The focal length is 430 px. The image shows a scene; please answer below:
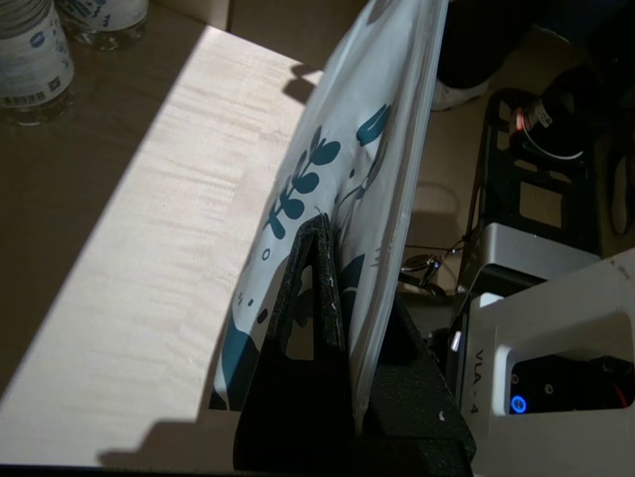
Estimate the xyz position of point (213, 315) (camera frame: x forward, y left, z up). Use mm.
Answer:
(282, 70, -51)

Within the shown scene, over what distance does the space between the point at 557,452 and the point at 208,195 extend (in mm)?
301

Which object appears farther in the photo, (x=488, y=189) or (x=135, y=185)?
(x=488, y=189)

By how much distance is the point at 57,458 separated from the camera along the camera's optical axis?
22.6 centimetres

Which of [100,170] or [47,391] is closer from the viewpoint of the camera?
[47,391]

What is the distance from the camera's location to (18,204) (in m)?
0.27

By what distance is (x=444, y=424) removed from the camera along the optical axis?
73 mm

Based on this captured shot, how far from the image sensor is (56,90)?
0.28m

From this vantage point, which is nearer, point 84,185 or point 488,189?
point 84,185

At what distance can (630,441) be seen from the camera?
9.79 inches

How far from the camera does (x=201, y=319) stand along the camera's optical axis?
27.9cm

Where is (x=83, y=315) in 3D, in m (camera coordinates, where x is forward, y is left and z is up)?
(0.259, 0.146, -0.048)

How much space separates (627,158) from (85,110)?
1.68 m

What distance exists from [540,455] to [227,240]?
0.27 metres

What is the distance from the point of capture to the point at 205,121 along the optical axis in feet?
1.11

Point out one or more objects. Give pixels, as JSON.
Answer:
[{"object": "bag", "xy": [363, 132]}]

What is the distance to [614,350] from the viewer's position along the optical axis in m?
0.34

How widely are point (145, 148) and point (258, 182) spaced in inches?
3.46
